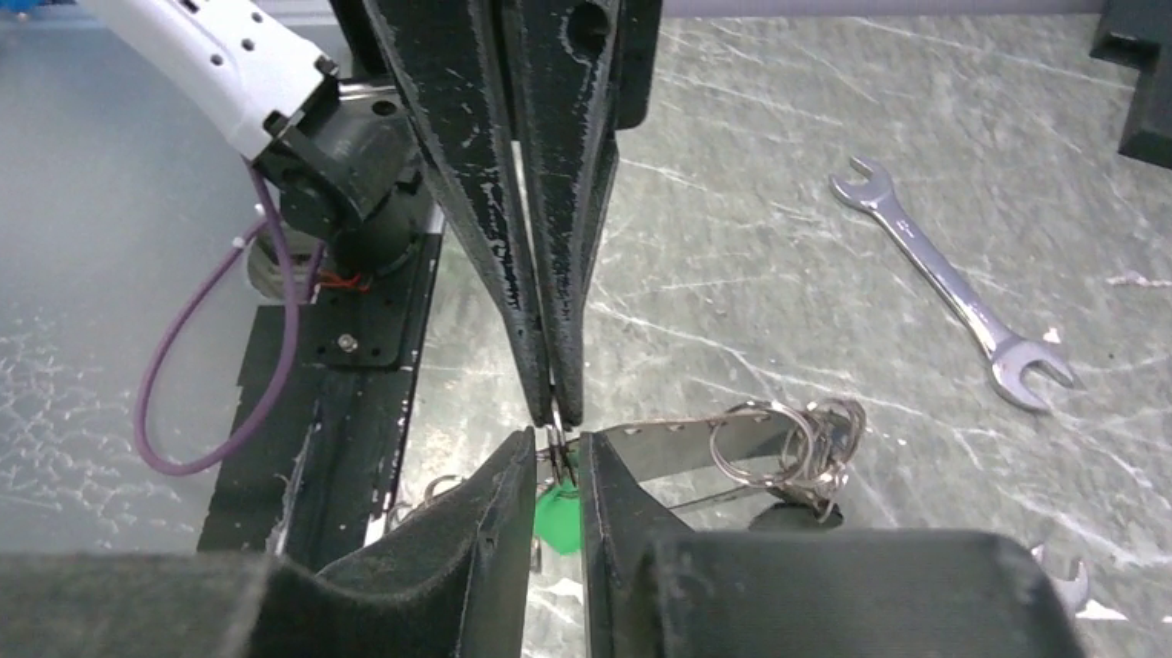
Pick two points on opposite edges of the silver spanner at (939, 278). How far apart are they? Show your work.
Real size ≈ 18.3 cm
Edges: (849, 182), (1025, 370)
Size in pixels = √((1025 − 849)² + (370 − 182)²) = 258 px
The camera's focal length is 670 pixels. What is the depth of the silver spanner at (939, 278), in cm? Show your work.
Depth = focal length × real size / size in pixels = 670 × 18.3 / 258 = 47.5 cm
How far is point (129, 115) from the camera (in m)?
0.59
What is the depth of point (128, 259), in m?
0.52
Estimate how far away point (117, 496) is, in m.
0.44
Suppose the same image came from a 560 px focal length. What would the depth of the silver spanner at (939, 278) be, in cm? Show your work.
Depth = focal length × real size / size in pixels = 560 × 18.3 / 258 = 39.7 cm
